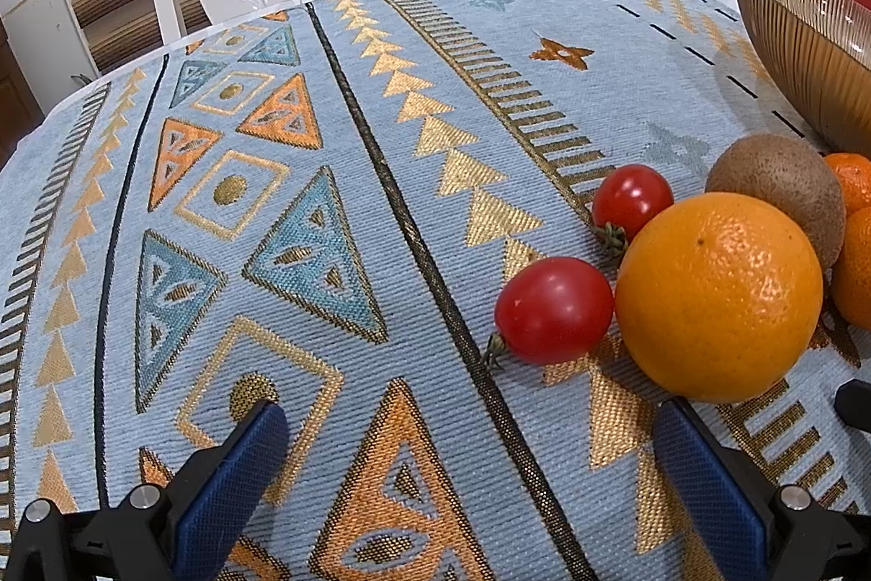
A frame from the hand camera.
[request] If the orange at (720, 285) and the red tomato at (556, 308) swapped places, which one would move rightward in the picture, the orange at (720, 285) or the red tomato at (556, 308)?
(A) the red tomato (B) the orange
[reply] A
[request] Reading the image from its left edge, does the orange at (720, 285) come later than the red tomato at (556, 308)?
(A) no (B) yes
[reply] B
